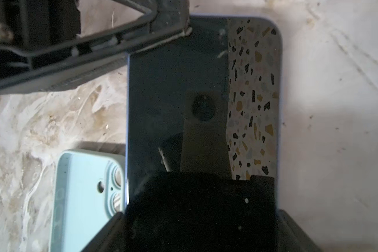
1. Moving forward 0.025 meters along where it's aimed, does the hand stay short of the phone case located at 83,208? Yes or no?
Yes
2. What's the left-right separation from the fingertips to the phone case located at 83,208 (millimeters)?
90 millimeters left
